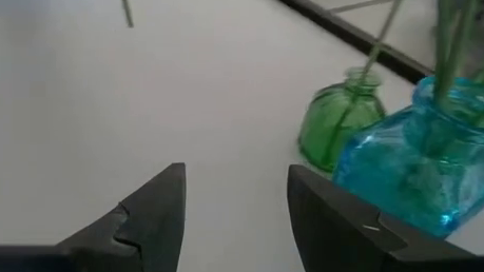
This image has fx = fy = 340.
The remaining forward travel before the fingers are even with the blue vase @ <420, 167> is 2.1 inches.
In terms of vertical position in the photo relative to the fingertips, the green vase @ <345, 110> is further up.
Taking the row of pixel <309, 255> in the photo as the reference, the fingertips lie above it.
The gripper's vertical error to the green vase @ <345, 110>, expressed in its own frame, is 1.3 inches down.
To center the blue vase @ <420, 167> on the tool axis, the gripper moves 3.8 inches right and 1.1 inches down.
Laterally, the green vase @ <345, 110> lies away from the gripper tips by 3.8 inches right.
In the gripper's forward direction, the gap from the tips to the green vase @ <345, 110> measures 6.0 inches.
